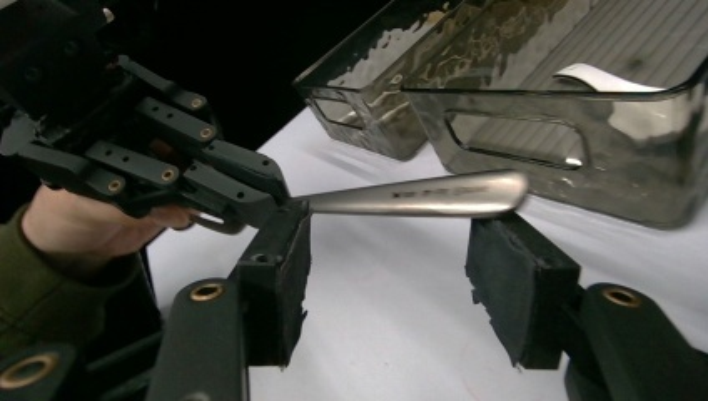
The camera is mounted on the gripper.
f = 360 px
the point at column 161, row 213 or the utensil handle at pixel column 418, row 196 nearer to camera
The utensil handle at pixel column 418, row 196.
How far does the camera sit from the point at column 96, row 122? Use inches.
6.5 in.
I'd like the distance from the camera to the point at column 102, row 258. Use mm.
242 mm.
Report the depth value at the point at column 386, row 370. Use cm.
19.3 cm.
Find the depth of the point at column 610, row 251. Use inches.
6.8 in.
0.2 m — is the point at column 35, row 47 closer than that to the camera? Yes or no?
Yes.
